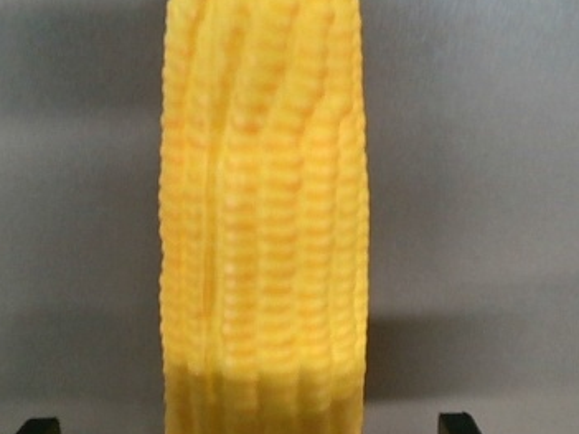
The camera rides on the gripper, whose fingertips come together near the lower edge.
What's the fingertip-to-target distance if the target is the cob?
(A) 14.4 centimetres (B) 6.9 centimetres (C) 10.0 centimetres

B

